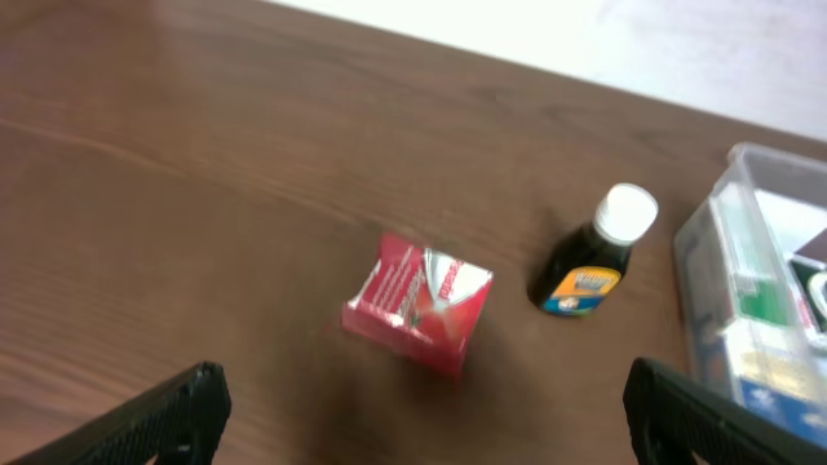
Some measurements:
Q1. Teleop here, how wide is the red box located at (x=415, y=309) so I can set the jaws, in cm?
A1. 7.6 cm

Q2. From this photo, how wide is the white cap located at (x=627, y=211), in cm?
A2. 3.1 cm

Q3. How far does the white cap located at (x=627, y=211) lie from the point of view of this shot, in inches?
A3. 9.5 in

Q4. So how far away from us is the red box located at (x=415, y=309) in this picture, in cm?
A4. 27.0 cm

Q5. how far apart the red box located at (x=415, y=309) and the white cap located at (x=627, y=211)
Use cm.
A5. 14.0 cm

